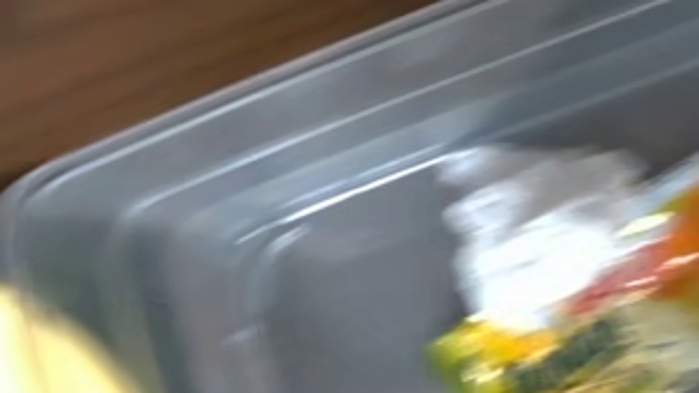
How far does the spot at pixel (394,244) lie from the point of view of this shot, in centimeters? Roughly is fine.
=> The camera is 26 cm from the spot at pixel (394,244).
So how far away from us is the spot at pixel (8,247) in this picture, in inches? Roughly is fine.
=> Roughly 12 in from the viewpoint.
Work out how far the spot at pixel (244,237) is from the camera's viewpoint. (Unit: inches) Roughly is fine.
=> Close to 11 in.
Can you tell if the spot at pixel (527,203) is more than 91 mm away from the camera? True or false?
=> true
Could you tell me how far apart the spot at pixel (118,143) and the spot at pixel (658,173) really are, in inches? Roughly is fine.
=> 8 in
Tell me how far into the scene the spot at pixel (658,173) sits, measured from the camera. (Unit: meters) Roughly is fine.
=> 0.24 m.
